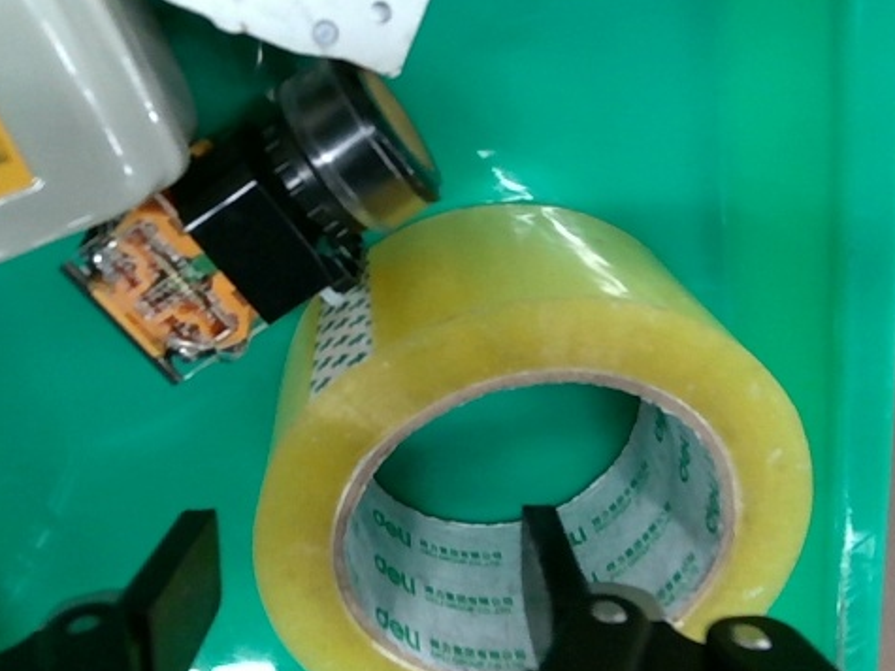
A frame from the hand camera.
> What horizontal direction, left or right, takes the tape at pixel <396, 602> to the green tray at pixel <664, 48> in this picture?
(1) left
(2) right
(2) right
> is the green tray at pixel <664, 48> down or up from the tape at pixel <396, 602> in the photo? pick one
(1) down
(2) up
(2) up
